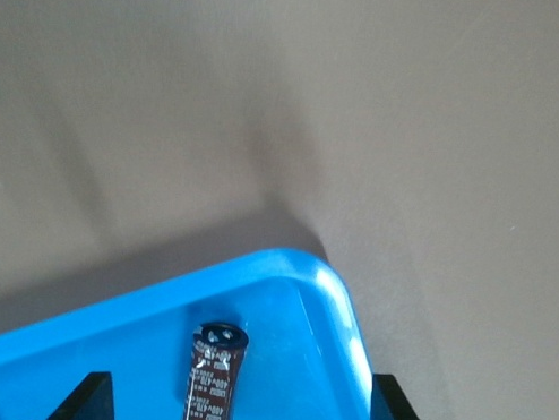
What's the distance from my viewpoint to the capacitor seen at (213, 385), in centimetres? 21.9 centimeters
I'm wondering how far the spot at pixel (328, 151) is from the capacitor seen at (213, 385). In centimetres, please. 13.4 centimeters
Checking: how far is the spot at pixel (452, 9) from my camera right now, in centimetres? 21.8 centimeters
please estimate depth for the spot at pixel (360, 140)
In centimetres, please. 22.8 centimeters
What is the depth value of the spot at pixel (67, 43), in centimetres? 21.0 centimeters
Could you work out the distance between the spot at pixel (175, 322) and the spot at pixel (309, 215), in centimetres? 9.5 centimeters
